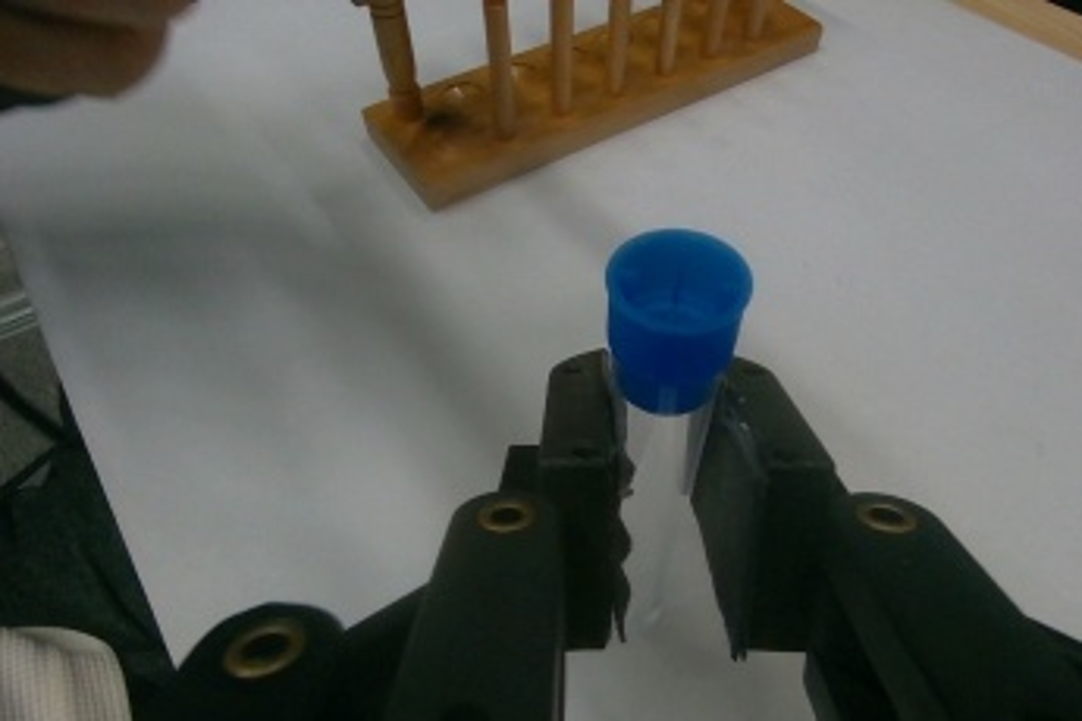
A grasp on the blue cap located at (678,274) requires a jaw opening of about 1.4 cm.
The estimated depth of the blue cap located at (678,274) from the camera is 7.4 cm.
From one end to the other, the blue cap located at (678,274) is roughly 2.1 cm.
